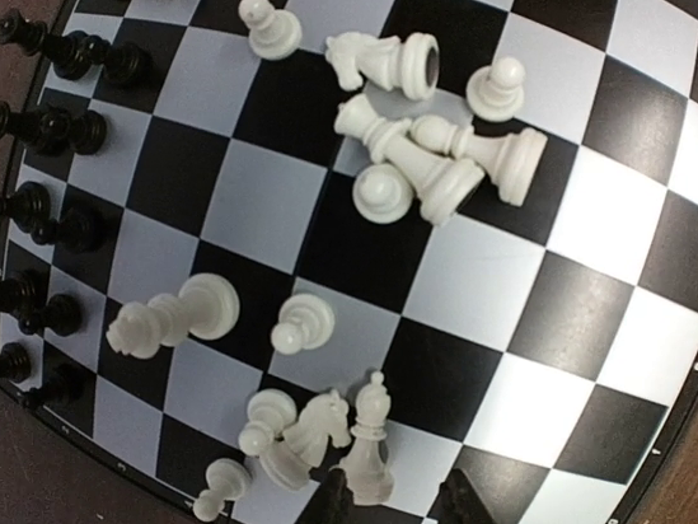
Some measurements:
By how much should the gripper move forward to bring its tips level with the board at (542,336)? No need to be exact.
4 centimetres

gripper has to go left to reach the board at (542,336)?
No

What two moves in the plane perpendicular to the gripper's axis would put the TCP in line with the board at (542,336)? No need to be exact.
Right by 4 centimetres and up by 2 centimetres

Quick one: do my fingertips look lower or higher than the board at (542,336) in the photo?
Lower

